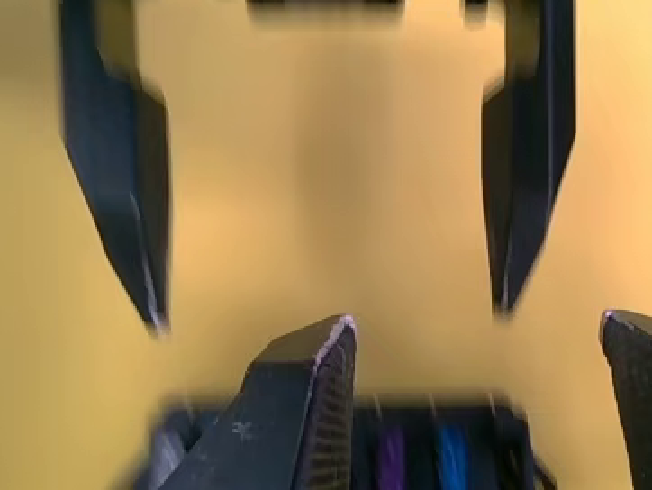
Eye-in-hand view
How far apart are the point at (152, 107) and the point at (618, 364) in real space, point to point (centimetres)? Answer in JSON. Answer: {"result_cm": 10.7}
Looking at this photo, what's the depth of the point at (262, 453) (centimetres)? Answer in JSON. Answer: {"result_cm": 6.7}
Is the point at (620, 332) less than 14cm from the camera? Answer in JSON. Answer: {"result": true}
